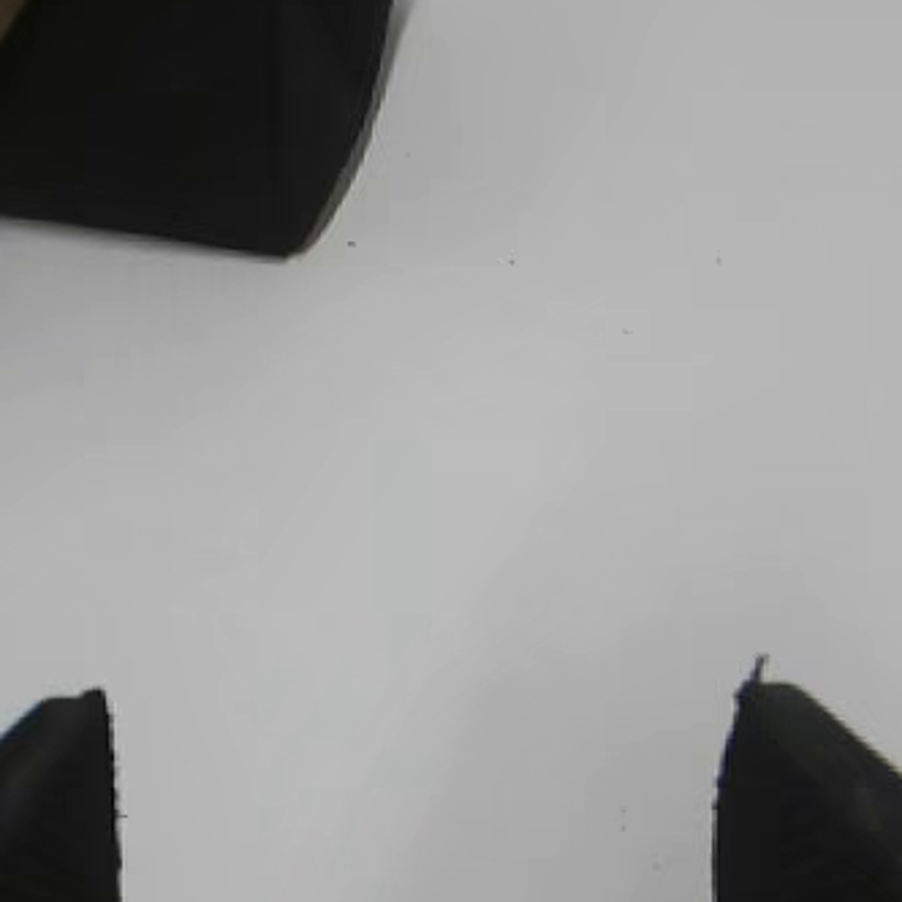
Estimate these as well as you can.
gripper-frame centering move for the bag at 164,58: 71 millimetres left, 34 millimetres up
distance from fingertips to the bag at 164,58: 328 millimetres
